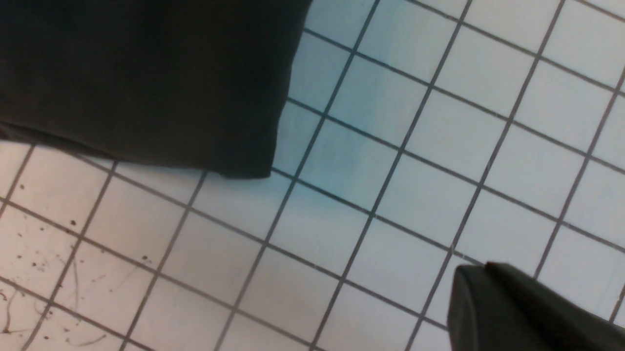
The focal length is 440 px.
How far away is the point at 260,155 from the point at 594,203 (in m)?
0.183

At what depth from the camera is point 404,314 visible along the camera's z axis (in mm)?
243

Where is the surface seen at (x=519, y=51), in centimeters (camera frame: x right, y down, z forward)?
(10.9, -7.3, 24.5)

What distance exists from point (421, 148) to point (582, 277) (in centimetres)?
11.1

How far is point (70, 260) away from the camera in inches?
9.76

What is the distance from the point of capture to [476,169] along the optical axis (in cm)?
24.4

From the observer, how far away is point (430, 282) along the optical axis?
0.243m

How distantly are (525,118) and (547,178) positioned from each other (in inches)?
1.38

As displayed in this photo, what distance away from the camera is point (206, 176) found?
248 millimetres

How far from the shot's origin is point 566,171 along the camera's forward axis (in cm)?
24.3

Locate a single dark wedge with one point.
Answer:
(488,302)

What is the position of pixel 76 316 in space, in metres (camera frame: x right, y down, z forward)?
(-0.136, 0.074, 0.247)

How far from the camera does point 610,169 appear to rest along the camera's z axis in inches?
9.54

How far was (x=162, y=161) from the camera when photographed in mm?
239

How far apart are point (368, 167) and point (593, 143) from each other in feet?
0.403
